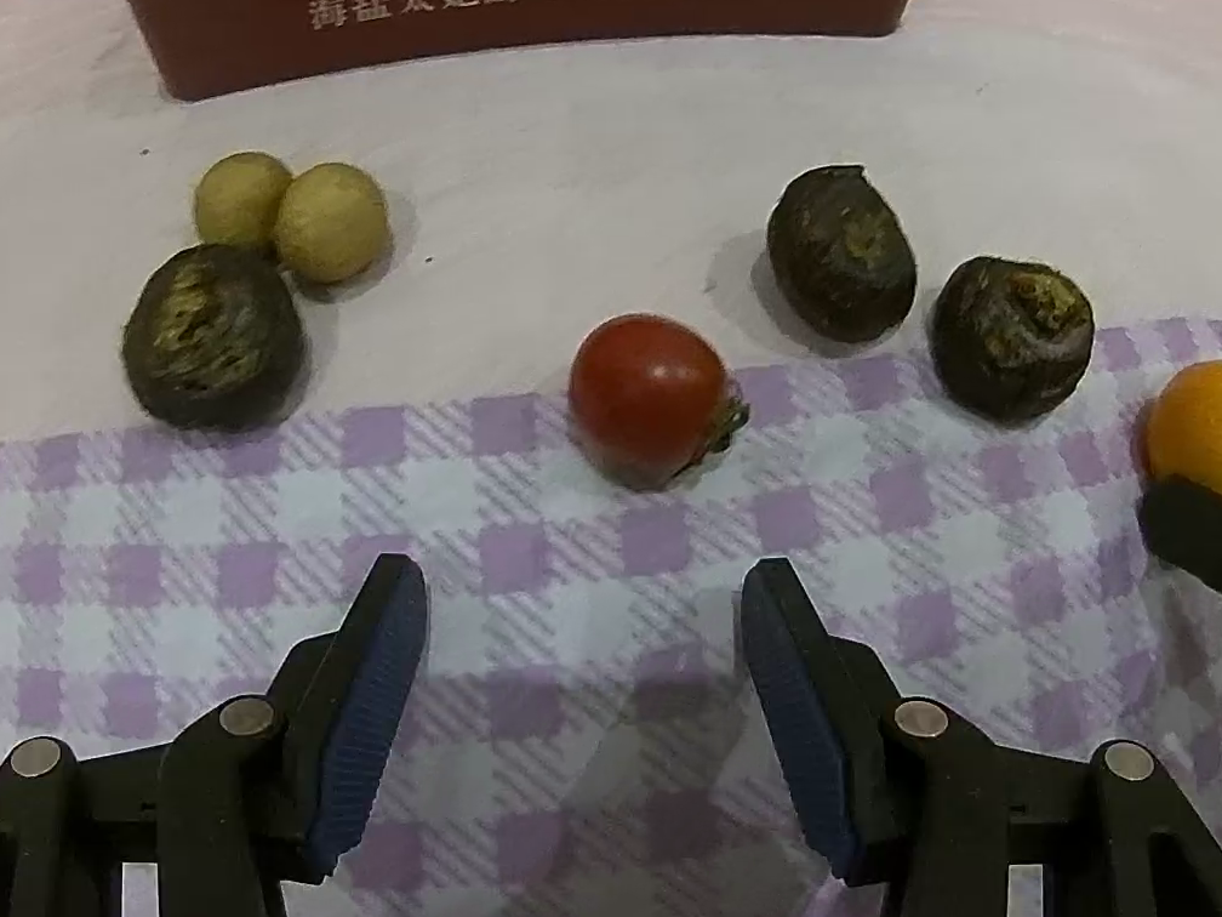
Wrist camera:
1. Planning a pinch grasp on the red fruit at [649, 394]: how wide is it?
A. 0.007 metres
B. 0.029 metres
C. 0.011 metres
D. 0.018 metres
B
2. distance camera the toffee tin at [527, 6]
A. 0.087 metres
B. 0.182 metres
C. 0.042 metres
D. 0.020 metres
B
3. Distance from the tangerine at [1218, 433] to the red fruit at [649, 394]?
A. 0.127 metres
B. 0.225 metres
A
